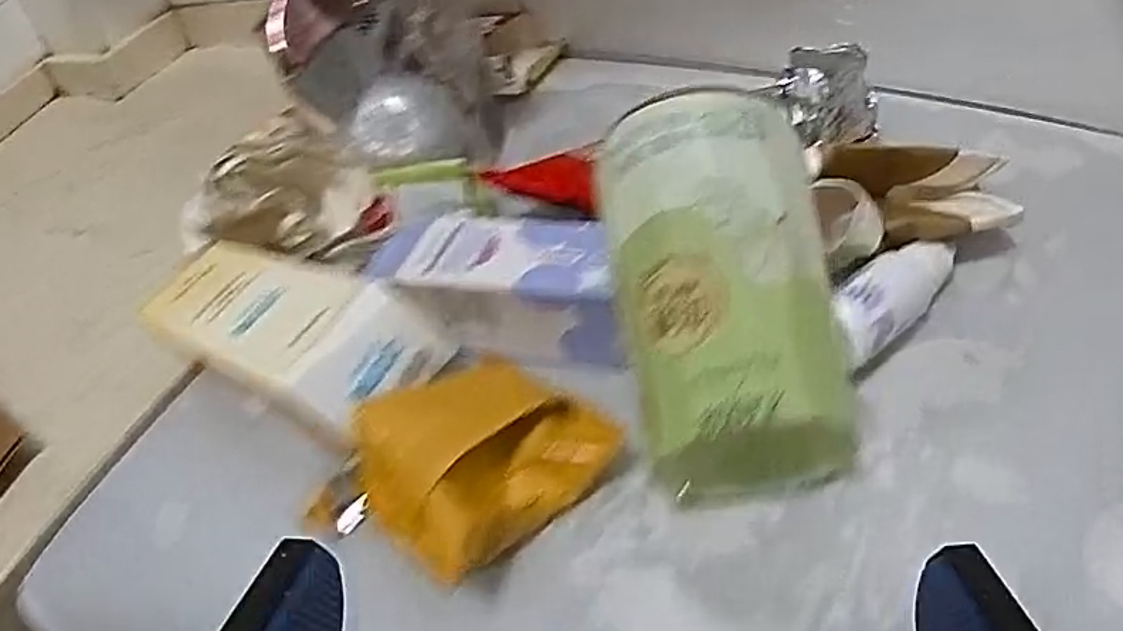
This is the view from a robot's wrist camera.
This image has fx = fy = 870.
- yellow carton (x, y): (302, 335)
